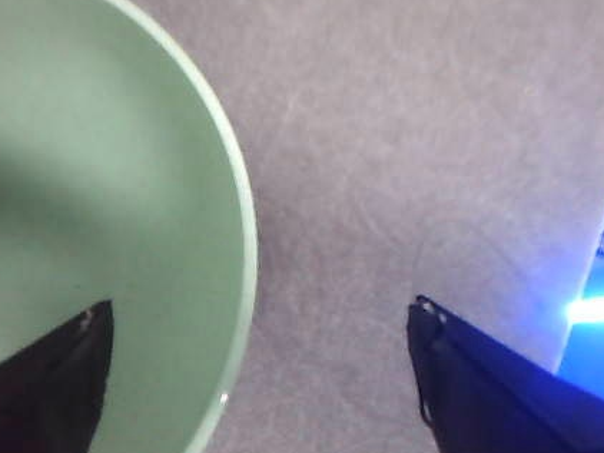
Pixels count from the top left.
The camera is separated from point 447,129 by 28.7 cm.
The distance from the camera to point 349,43 is 28.5 cm.
Point 381,201 is at a depth of 27.9 cm.
The distance from the camera to point 312,326 is 26.9 cm.
The real-world distance between point 447,129 and point 381,201 is approximately 4.4 cm.
Point 179,404 lies at roughly 17.2 cm from the camera.
The estimated depth of point 543,192 from the camera is 29.1 cm.
